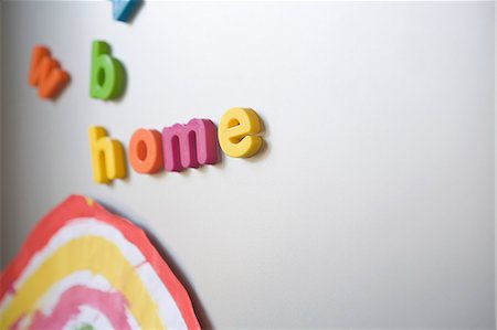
Figure out whether the point at (200, 181) or the orange letter w at pixel (45, 73) is nearer the camera. -> The point at (200, 181).
What's farther from the viewpoint: the colorful foam letter at pixel (105, 156) or the point at (201, 162)? -> The colorful foam letter at pixel (105, 156).
Report the depth value at the green letter b at pixel (105, 73). -> Approximately 50 cm.
From the camera's viewpoint, is the point at (62, 170) closer in than the point at (327, 117)? -> Nope.
What is the true 3D distance from the green letter b at pixel (105, 73) to the colorful foam letter at pixel (105, 156)? -> Approximately 5 cm.
